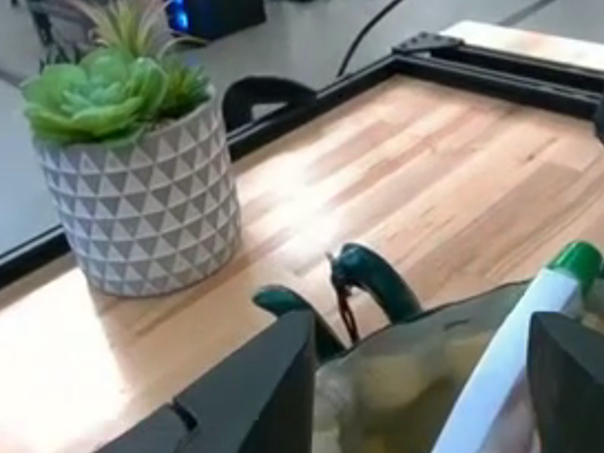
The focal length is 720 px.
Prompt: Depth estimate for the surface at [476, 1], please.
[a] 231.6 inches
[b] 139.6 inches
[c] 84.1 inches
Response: b

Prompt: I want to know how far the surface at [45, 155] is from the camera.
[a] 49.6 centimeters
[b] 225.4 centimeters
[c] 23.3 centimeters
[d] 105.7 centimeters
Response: a

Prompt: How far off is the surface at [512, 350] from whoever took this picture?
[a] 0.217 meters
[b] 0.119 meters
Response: a

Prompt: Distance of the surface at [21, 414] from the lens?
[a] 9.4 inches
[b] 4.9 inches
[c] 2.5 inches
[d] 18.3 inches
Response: d

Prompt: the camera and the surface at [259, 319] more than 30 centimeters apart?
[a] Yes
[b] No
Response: a

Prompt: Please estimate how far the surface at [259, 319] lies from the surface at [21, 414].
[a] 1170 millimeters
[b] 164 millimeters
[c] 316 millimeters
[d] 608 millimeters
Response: b

